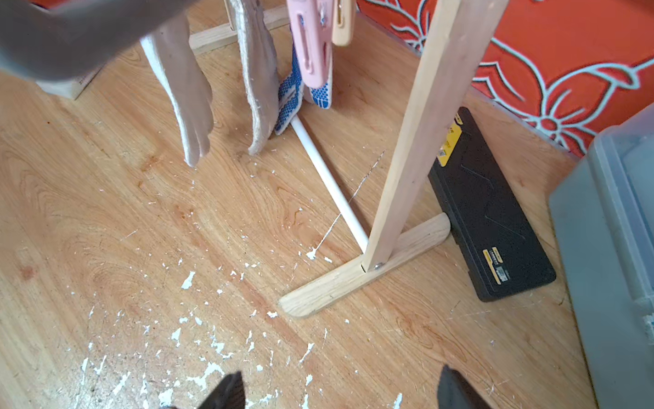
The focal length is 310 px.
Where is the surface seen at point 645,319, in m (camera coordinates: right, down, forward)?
(0.267, 0.090, 0.242)

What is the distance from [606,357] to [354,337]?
0.818ft

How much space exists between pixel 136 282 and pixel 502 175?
18.07 inches

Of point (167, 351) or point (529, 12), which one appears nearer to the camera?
point (167, 351)

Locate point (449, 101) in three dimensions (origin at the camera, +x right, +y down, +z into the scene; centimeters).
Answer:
(6.3, -4.9, 15.6)

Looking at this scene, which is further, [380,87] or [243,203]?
[380,87]

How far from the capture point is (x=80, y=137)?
1.437 ft

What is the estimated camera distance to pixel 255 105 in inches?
13.79

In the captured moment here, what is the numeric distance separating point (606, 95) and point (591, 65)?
0.144 feet

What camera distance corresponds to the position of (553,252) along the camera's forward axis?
1.225 feet

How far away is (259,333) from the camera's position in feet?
1.09

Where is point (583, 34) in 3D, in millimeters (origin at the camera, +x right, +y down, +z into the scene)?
(323, -198, 377)

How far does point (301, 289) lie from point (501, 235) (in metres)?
0.24

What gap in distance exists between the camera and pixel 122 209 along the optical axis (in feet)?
1.28

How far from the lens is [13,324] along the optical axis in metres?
0.33

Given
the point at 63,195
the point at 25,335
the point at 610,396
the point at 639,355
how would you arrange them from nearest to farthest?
the point at 639,355 → the point at 610,396 → the point at 25,335 → the point at 63,195

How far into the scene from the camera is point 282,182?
41.3 cm

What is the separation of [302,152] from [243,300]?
199mm

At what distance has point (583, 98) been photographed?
16.24 inches

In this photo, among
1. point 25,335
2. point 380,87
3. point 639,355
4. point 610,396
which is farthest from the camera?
point 380,87

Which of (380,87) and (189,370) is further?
(380,87)

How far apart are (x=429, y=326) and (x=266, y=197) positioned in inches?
9.60

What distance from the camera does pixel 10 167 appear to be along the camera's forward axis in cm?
41.4
